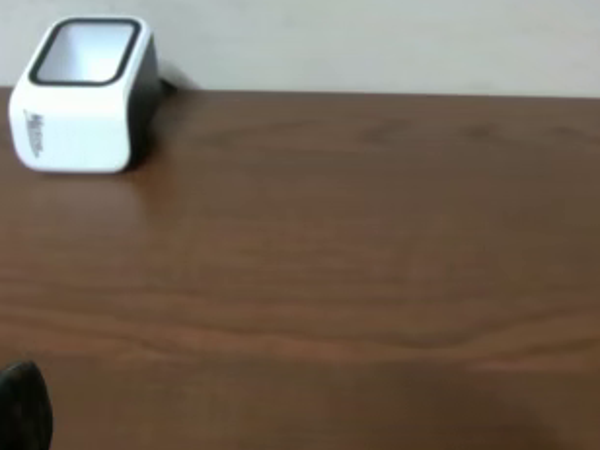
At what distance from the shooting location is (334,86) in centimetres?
59.7

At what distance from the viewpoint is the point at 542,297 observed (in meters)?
0.347

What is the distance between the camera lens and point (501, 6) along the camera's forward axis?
0.532 m

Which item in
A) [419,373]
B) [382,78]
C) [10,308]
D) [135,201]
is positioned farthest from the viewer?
[382,78]

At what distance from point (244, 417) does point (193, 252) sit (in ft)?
0.432

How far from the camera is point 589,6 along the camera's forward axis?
1.714 ft

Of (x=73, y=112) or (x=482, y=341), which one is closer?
(x=482, y=341)

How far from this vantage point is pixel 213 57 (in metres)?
0.595

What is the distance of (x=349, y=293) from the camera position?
0.360 m

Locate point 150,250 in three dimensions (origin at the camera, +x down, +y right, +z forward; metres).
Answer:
(0.015, -0.091, 0.403)

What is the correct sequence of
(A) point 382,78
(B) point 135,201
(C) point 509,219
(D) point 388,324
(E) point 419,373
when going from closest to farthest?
(E) point 419,373, (D) point 388,324, (C) point 509,219, (B) point 135,201, (A) point 382,78

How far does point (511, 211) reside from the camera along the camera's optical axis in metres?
0.418

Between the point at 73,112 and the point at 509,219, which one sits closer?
the point at 509,219

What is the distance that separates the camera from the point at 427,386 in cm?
30.2

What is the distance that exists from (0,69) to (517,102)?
494 mm

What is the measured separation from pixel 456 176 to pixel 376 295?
147 mm

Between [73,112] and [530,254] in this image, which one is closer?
[530,254]

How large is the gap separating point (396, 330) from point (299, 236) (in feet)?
0.332

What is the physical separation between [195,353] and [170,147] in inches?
9.17

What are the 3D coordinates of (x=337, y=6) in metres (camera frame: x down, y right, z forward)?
(-0.194, 0.034, 0.552)

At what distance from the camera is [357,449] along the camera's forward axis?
0.908 ft

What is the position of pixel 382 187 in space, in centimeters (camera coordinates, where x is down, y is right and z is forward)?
(-2.7, 6.0, 45.2)

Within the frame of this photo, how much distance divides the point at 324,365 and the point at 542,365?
0.355ft
